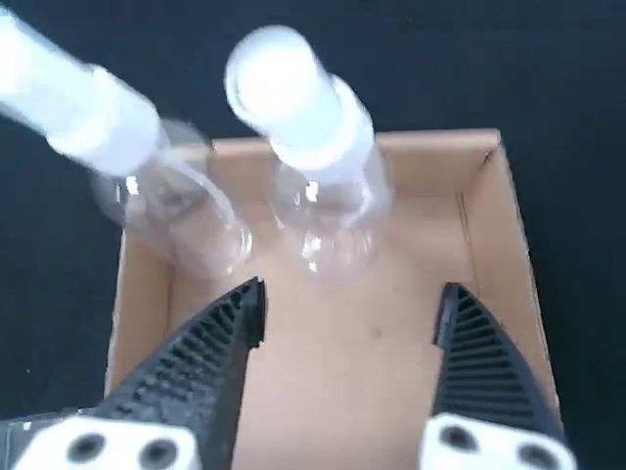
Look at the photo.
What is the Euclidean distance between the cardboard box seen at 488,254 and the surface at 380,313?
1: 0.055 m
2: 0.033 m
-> 1
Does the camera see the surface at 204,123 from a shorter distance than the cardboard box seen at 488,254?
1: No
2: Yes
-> 1
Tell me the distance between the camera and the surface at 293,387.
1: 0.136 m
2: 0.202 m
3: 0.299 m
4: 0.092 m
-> 2
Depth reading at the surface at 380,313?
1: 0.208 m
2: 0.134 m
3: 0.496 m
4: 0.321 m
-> 1
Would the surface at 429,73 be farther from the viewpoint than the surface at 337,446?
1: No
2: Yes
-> 2
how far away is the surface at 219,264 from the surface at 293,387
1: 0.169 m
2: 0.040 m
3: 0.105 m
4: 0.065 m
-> 4
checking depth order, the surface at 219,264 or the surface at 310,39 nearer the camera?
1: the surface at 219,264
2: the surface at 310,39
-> 1
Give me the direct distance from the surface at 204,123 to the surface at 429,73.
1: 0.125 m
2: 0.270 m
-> 1
